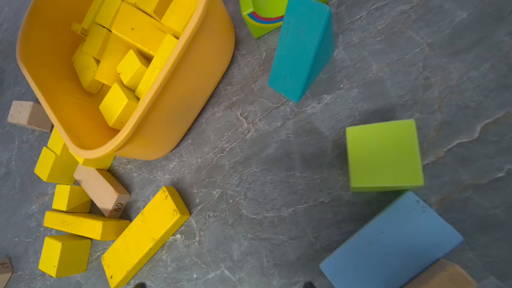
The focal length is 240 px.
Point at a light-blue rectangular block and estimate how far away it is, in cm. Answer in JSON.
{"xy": [391, 251], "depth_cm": 12.1}
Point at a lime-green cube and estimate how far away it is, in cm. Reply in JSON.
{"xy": [383, 155], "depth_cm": 11.8}
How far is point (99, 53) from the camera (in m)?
0.25
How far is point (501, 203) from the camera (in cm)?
11.6
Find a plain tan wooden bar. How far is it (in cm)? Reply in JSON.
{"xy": [102, 191], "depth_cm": 23.3}
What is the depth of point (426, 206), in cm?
11.7
